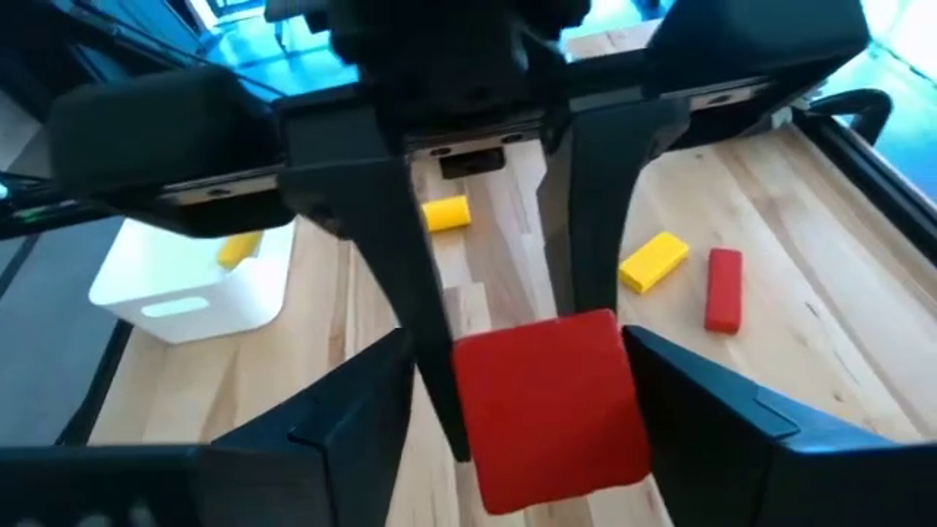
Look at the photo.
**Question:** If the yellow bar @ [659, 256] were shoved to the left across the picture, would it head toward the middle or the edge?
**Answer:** The middle

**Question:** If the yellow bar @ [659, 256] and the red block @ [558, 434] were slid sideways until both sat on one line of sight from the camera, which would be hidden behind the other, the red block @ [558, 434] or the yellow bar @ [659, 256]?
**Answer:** The yellow bar

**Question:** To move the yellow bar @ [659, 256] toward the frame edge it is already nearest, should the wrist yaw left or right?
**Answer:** Left

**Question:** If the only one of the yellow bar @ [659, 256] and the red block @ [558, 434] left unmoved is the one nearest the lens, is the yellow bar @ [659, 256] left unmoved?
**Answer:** No

